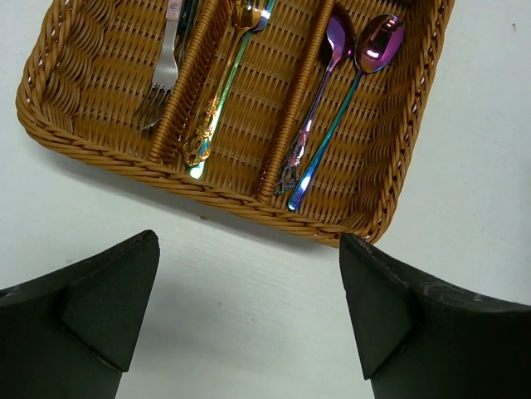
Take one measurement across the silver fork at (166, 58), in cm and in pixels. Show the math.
Physical size ≈ 10.3 cm
Opposite edges: (146, 128), (179, 17)
Size in pixels = √((179 - 146)² + (128 - 17)²) = 116 px
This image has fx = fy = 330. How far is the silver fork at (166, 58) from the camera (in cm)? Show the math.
Distance from the camera = focal length · physical size / size in pixels = 330 · 10.3 / 116 = 29.3 cm
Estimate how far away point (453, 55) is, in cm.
34.9
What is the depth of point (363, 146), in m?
0.317
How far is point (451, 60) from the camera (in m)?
0.349
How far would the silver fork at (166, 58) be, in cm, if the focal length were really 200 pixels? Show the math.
Distance from the camera = focal length · physical size / size in pixels = 200 · 10.3 / 116 = 17.8 cm
